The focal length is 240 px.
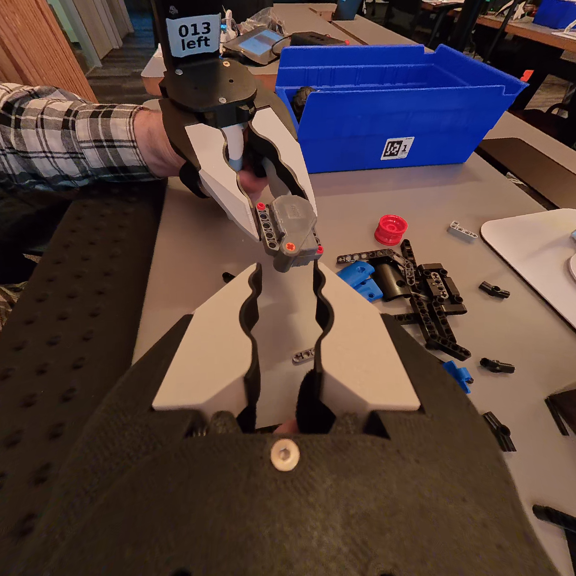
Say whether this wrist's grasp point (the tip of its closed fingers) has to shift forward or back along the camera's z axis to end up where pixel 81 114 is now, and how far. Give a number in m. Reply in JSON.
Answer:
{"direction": "forward", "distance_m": 0.101}

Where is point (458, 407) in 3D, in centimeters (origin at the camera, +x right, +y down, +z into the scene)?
(4.4, 3.1, 6.3)

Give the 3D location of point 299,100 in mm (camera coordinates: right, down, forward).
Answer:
(20, -316, 407)

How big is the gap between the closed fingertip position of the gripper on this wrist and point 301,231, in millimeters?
26

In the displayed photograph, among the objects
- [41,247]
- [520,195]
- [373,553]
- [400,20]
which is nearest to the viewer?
[373,553]

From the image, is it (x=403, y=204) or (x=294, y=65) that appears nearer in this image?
(x=403, y=204)

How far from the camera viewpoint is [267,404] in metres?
0.181

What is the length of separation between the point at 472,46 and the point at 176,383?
286.9 cm

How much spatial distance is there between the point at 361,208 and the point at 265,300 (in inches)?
7.38

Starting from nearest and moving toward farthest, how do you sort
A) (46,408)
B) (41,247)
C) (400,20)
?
1. (46,408)
2. (41,247)
3. (400,20)

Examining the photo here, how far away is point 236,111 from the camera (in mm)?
200

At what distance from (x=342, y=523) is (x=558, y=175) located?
0.566m

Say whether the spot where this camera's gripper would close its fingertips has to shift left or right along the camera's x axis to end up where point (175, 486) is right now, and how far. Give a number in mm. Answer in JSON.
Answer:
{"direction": "left", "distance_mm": 21}

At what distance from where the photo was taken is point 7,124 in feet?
0.798

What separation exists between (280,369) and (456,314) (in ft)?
0.534

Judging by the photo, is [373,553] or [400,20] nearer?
[373,553]

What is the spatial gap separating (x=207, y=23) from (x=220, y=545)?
0.901ft

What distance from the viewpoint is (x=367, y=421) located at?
0.211ft

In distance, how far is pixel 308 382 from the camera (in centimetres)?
18.8

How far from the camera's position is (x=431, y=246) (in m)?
0.280

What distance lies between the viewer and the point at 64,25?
9.613 feet

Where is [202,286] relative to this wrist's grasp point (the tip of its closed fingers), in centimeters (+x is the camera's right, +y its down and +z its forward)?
(-8.6, 1.3, 8.9)

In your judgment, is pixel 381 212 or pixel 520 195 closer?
pixel 381 212

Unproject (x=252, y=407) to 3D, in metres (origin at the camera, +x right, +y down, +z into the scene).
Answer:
(-0.026, 0.087, 0.177)

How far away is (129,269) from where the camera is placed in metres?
0.231

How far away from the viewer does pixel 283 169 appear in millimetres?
189

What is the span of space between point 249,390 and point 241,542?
0.115 ft
